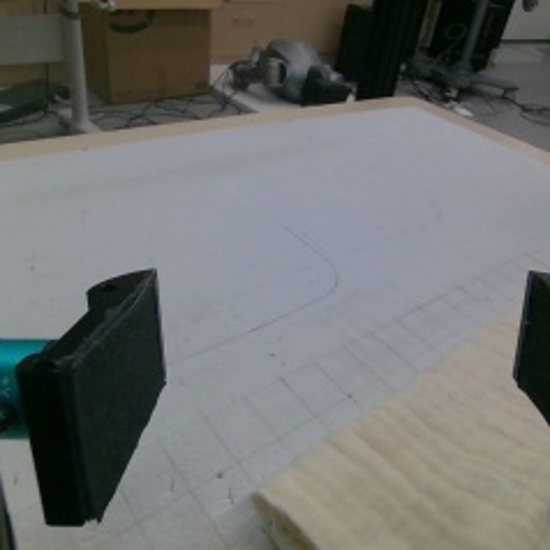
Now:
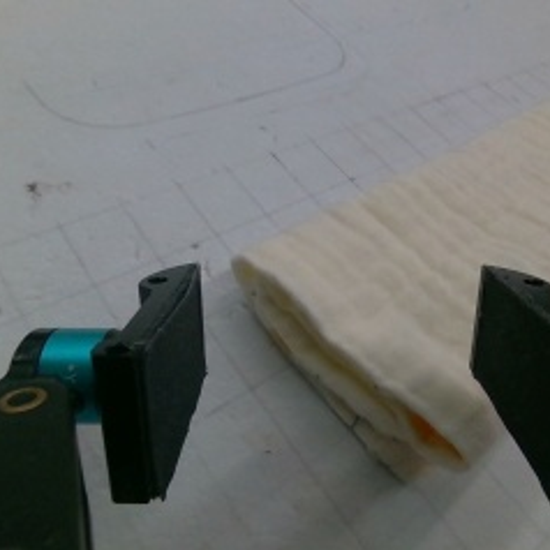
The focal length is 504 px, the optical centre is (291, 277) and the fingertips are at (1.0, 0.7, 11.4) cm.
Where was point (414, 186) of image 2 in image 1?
[401, 408]
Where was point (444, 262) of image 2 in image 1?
[429, 483]
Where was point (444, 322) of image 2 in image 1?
[433, 543]
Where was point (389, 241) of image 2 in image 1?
[380, 466]
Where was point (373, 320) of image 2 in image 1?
[371, 546]
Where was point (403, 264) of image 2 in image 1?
[394, 488]
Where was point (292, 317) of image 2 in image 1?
[303, 545]
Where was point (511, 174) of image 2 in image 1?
[481, 389]
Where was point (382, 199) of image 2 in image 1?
[373, 425]
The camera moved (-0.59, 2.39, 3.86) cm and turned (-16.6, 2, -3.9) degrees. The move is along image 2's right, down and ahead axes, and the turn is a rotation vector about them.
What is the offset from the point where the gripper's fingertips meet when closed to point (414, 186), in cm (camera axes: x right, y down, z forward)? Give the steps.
In image 1: (401, 408)
Lens distortion: small
Corrected for the turn = (401, 408) rotated by (16.6, -2, 3.9) degrees = (375, 265)
Parallax in y = 265 - 186 = 79 px
Pixels from centre = 265 - 277 = -12 px
Depth = (focal length × move down - pixels from centre × move ahead) / parallax = (504 × 2.39 - (-12) × 3.86) / 79 = (1204.56 - (-46.32)) / 79 = 1250.88 / 79 = 15.8 cm
Right of the camera = (x - centre x) × depth / focal length = (414 - 291) × 15.8 / 504 = 3.9 cm
Down from the camera = (y - centre y) × depth / focal length = (186 - 277) × 15.8 / 504 = -2.9 cm
Offset = (right, down, depth) - fingertips = (3.9, -2.9, 15.8) - (1.0, 0.7, 11.4) = (2.9, -3.6, 4.4) cm
If I closed now, would that point be between the fingertips? no
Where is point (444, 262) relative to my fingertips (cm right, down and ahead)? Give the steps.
In image 1: (429, 483)
Lens distortion: small
Corrected for the turn = (429, 483) rotated by (16.6, -2, 3.9) degrees = (393, 333)
Parallax in y = 333 - 262 = 71 px
Pixels from centre = 333 - 277 = 56 px
Depth = (focal length × move down - pixels from centre × move ahead) / parallax = (504 × 2.39 - 56 × 3.86) / 71 = (1204.56 - 216.16) / 71 = 988.4 / 71 = 13.9 cm
Right of the camera = (x - centre x) × depth / focal length = (444 - 291) × 13.9 / 504 = 4.2 cm
Down from the camera = (y - centre y) × depth / focal length = (262 - 277) × 13.9 / 504 = -0.4 cm
Offset = (right, down, depth) - fingertips = (4.2, -0.4, 13.9) - (1.0, 0.7, 11.4) = (3.2, -1.1, 2.5) cm
If I closed now, would that point be between the fingertips? no
